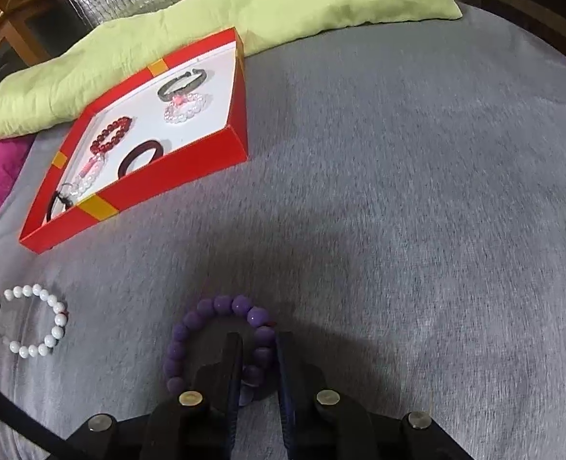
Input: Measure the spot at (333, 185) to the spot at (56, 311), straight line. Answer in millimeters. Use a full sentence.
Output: The spot at (333, 185) and the spot at (56, 311) are 219 mm apart.
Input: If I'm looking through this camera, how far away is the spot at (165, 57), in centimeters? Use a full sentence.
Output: The spot at (165, 57) is at a depth of 34.5 cm.
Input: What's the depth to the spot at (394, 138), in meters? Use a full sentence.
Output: The camera sees the spot at (394, 138) at a depth of 0.176 m.
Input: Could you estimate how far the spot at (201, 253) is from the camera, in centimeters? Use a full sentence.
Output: The spot at (201, 253) has a depth from the camera of 16.3 cm.
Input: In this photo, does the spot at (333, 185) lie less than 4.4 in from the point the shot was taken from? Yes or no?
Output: no
